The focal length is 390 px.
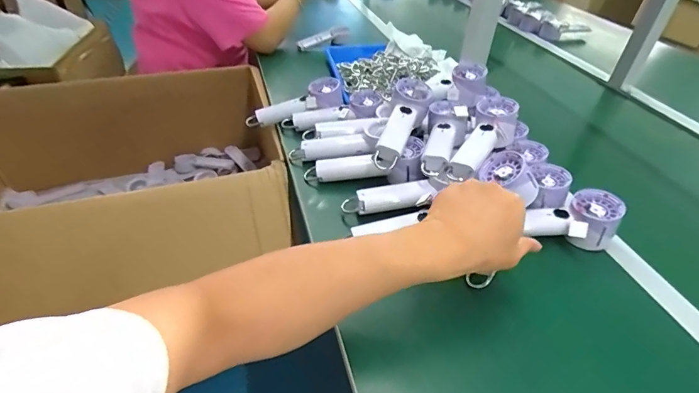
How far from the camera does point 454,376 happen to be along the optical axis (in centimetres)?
53.2

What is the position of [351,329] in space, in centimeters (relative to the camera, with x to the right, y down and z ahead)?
(0.3, 18.4, 54.1)

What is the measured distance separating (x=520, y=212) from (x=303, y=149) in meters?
0.39

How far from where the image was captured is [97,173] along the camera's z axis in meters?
1.32

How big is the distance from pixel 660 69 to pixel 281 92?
5.292 ft

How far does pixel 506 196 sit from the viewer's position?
1.325ft

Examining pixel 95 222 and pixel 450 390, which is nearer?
pixel 450 390

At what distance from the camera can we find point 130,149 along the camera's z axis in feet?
4.16

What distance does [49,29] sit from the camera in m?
1.55

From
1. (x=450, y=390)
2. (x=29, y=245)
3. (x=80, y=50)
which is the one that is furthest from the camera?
(x=80, y=50)

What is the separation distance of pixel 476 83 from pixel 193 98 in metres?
0.79

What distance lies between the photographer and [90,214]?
632mm

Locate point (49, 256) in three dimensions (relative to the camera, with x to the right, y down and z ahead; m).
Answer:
(-0.509, 0.102, 0.667)

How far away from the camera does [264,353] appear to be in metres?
0.37

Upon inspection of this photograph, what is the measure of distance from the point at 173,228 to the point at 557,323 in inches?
24.92

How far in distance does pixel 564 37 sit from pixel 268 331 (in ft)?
4.42

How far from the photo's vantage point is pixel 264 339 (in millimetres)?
352

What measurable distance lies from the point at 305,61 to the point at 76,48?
0.99 metres

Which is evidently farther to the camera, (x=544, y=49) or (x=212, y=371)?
(x=544, y=49)

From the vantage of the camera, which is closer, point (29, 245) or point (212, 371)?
point (212, 371)

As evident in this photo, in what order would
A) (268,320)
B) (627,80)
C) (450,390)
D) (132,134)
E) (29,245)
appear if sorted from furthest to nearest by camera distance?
(132,134) > (627,80) > (29,245) > (450,390) > (268,320)

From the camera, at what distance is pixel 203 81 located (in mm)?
1049

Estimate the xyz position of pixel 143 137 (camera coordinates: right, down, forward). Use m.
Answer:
(-0.644, -0.184, 1.232)
